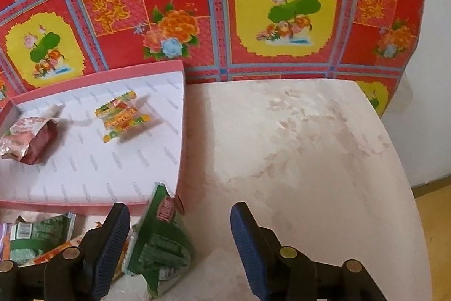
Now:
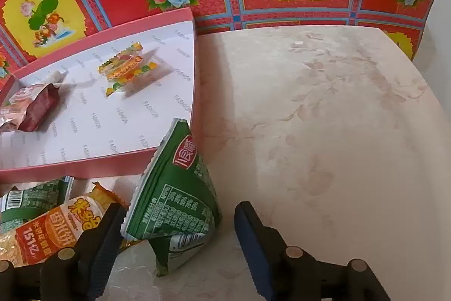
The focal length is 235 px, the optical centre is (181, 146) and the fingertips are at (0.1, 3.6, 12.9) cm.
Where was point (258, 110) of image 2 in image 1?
[234, 166]
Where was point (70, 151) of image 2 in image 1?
[70, 189]
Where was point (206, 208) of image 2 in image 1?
[184, 249]
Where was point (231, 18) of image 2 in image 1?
[218, 70]
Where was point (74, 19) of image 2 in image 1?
[73, 57]
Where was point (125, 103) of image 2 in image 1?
[120, 149]
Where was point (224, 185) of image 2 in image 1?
[201, 231]
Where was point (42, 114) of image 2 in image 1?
[42, 148]
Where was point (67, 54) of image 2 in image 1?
[65, 89]
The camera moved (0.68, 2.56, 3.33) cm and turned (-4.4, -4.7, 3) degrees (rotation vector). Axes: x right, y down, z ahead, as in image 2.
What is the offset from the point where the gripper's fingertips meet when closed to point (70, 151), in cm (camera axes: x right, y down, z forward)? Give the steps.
Same point in image 1: (70, 189)
Lens distortion: too large to triangulate
Depth: about 19.0 cm
Right of the camera: about -9.7 cm
Down from the camera: about 0.4 cm
Offset = (right, down, depth) - fingertips = (-9.7, 0.4, 19.0) - (0.1, 3.6, 12.9) = (-9.8, -3.2, 6.1) cm
Between the fingers? no
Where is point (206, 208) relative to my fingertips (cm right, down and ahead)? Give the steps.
Same point in image 1: (184, 249)
Lens distortion: too large to triangulate
Depth: about 10.2 cm
Right of the camera = (x - centre x) * depth / focal length = (206 - 181) * 10.2 / 235 = 1.1 cm
Down from the camera = (y - centre y) * depth / focal length = (208 - 146) * 10.2 / 235 = 2.7 cm
Offset = (right, down, depth) - fingertips = (1.1, 2.7, 10.2) - (0.1, 3.6, 12.9) = (1.0, -0.9, -2.7) cm
Between the fingers? maybe
